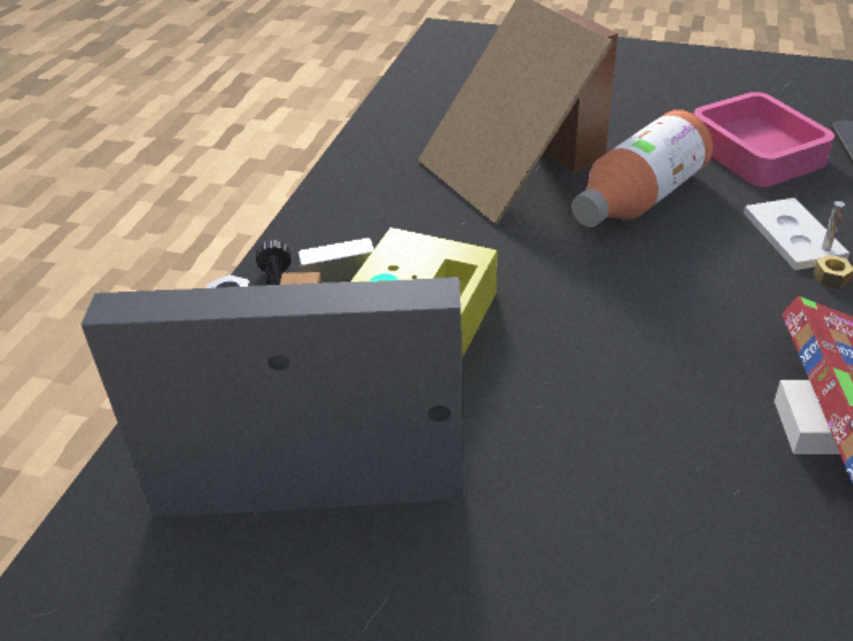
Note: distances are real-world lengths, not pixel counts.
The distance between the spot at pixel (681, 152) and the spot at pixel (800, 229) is 12.4 centimeters.
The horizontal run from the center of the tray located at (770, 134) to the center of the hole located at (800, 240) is 16.7 centimeters.
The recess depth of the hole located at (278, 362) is 0.5 centimeters.
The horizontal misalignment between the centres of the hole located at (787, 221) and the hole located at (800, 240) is 2.9 centimeters.
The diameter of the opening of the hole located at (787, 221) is 2.0 centimeters.
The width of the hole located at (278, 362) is 1.2 centimeters.
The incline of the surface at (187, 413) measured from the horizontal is 90 degrees.
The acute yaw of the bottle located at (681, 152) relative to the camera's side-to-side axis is 46 degrees.
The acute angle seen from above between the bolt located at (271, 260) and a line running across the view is 82 degrees.
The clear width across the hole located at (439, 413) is 1.4 centimeters.
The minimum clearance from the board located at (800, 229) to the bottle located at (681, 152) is 5.7 centimeters.
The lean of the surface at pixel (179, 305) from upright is 90 degrees.
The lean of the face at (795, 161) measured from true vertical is 1 degree.
